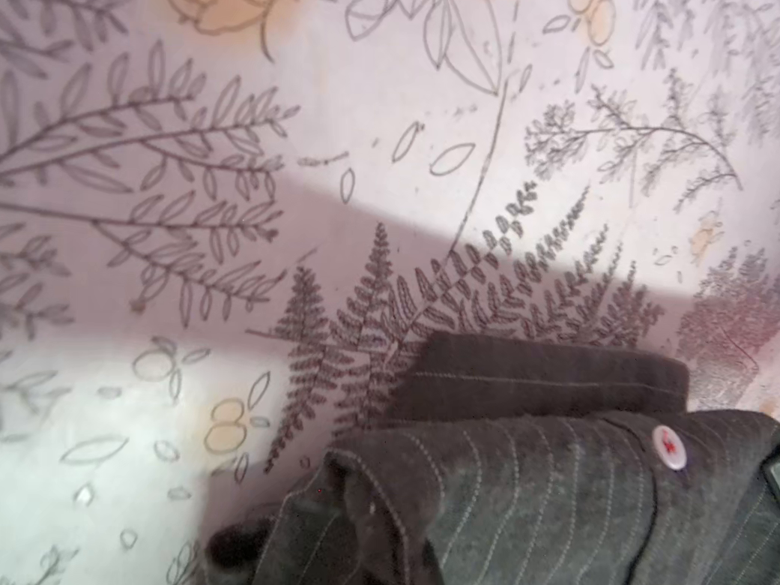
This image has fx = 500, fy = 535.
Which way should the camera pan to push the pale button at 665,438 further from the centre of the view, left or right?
left
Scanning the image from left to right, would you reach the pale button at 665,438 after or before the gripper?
after
